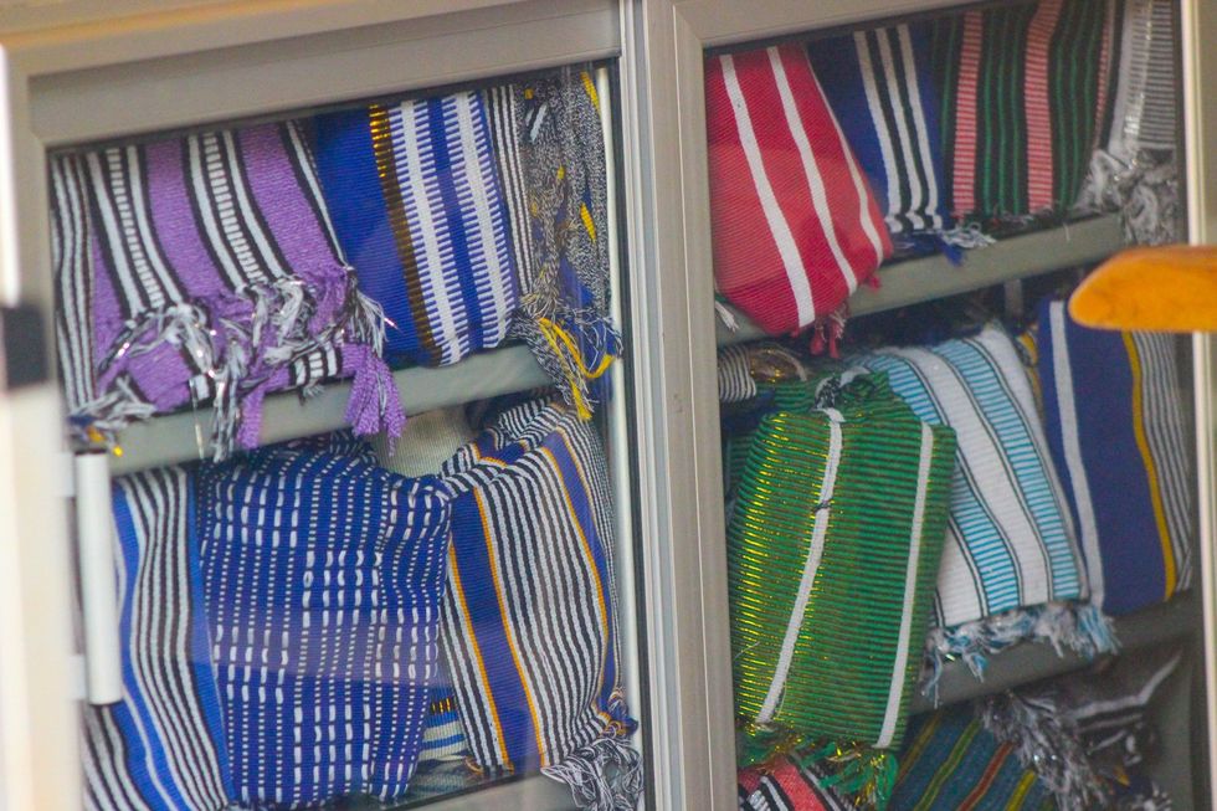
Straight-line distance, the rolled cloth bundle @ (836,573) to the blue and white striped cloth @ (321,620): 1.7 ft.
Between the blue and white striped cloth @ (321,620) and the blue and yellow striped cloth @ (1120,455), the greater distance from the camera belongs to the blue and yellow striped cloth.
The picture puts the teal and white striped cloth @ (997,501) at a depth of 7.0 ft.
The distance between the lens and the red and white striped cloth @ (785,191) is 6.5 ft.
Weighing the spot at (21,512) against the rolled cloth bundle @ (836,573) for camera distance, the nearer is the spot at (21,512).
Looking at the spot at (1192,217) and the purple striped cloth @ (208,283), the one further back is the spot at (1192,217).
